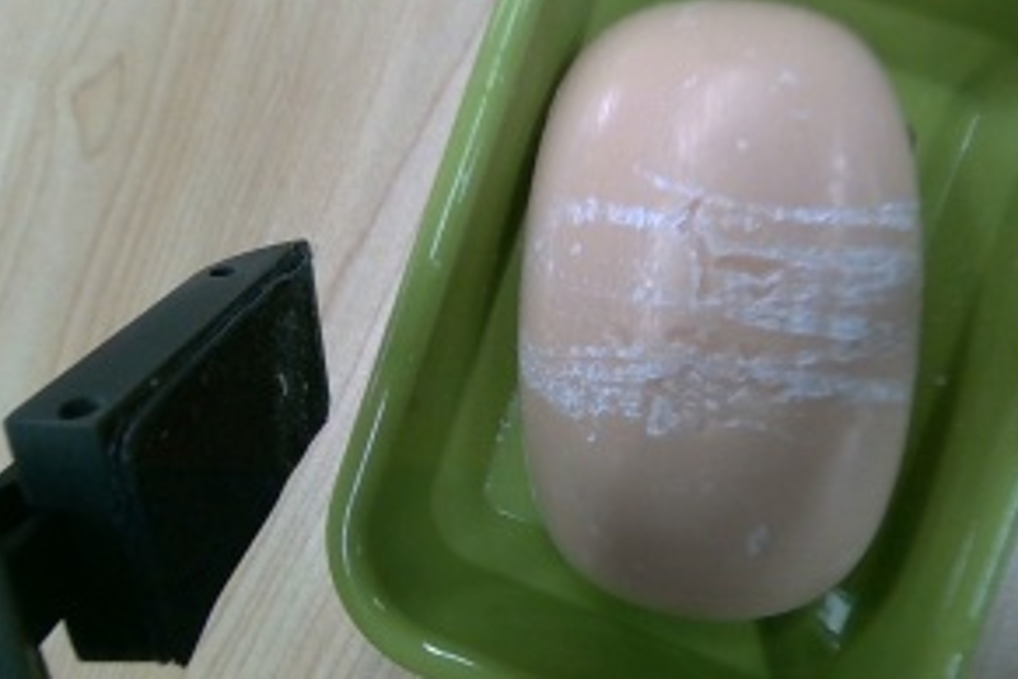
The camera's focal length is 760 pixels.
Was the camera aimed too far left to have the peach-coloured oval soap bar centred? yes
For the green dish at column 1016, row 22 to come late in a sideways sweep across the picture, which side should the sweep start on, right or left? left
